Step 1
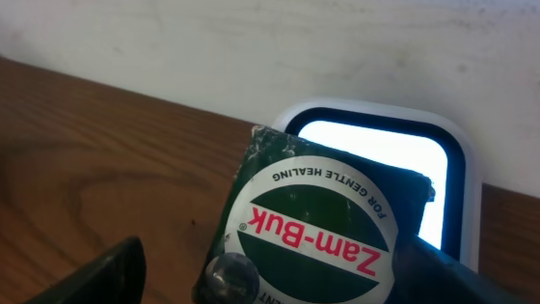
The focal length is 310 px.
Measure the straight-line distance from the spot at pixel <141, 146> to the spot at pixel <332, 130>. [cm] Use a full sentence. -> The direct distance between the spot at pixel <141, 146> and the spot at pixel <332, 130> works out to 17.5 cm.
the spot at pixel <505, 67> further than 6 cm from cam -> yes
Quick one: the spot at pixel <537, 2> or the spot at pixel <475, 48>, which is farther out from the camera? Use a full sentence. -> Between the spot at pixel <475, 48> and the spot at pixel <537, 2>, the one lying at greater depth is the spot at pixel <475, 48>.
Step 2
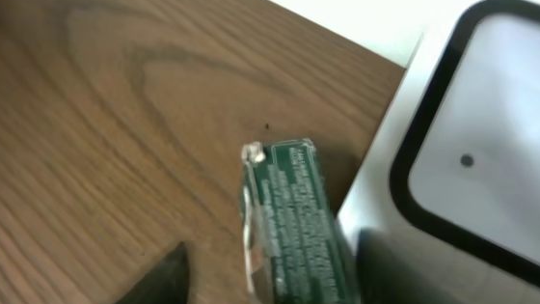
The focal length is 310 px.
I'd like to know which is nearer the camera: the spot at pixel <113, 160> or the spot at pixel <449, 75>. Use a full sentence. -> When the spot at pixel <113, 160> and the spot at pixel <449, 75> are compared by distance to the camera, the closer is the spot at pixel <449, 75>.
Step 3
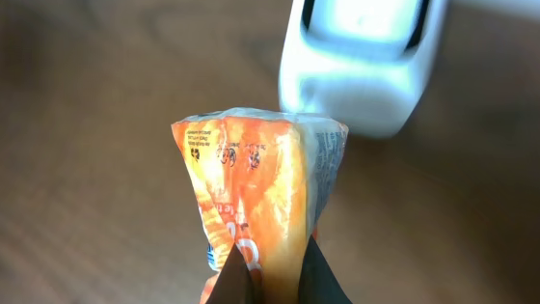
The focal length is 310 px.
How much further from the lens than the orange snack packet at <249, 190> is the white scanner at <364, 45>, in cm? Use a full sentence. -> From the camera, the white scanner at <364, 45> is more distant than the orange snack packet at <249, 190> by 10.7 cm.
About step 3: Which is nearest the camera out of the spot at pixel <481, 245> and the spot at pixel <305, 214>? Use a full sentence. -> Comparing the spot at pixel <481, 245> with the spot at pixel <305, 214>, the nearer to the camera is the spot at pixel <305, 214>.
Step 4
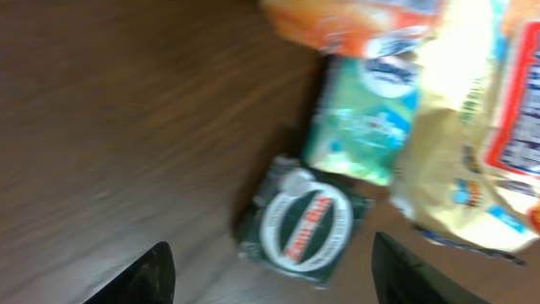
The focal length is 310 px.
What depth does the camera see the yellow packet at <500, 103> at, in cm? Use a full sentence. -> The z-distance from the camera to the yellow packet at <500, 103> is 16.9 cm.
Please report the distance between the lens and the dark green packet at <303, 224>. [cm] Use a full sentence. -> The dark green packet at <303, 224> appears at a camera distance of 18.2 cm.
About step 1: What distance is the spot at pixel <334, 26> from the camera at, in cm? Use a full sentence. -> Along the camera's viewing axis, the spot at pixel <334, 26> is 17.3 cm out.
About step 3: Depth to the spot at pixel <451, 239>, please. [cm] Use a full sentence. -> By my estimate, the spot at pixel <451, 239> is 21.1 cm from the camera.
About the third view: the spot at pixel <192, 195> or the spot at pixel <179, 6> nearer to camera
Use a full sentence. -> Looking at the spot at pixel <192, 195> and the spot at pixel <179, 6>, the camera sits closer to the spot at pixel <192, 195>.
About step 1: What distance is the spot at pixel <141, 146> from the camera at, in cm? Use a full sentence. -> Relative to the camera, the spot at pixel <141, 146> sits at a depth of 25.3 cm.
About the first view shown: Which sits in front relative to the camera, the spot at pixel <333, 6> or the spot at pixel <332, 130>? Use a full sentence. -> Between the spot at pixel <332, 130> and the spot at pixel <333, 6>, the nearer to the camera turns out to be the spot at pixel <332, 130>.
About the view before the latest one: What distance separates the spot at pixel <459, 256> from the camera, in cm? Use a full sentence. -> The depth of the spot at pixel <459, 256> is 20.8 cm.
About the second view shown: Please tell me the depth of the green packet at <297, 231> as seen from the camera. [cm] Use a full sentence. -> From where the picture was taken, the green packet at <297, 231> is about 9.2 cm away.
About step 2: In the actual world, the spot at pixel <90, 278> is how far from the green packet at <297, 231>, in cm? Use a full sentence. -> Between the spot at pixel <90, 278> and the green packet at <297, 231>, the distance is 11.1 cm.
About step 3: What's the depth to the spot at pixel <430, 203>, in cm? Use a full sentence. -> The z-distance from the camera to the spot at pixel <430, 203> is 22.0 cm.
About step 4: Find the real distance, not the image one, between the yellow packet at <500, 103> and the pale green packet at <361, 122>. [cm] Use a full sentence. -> Measured in 3D, the distance from the yellow packet at <500, 103> to the pale green packet at <361, 122> is 7.3 cm.
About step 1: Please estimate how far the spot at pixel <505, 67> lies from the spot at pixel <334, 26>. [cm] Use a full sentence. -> The straight-line distance between the spot at pixel <505, 67> and the spot at pixel <334, 26> is 8.7 cm.
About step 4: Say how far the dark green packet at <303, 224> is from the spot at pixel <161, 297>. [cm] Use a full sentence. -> The vector from the dark green packet at <303, 224> to the spot at pixel <161, 297> has a length of 10.9 cm.
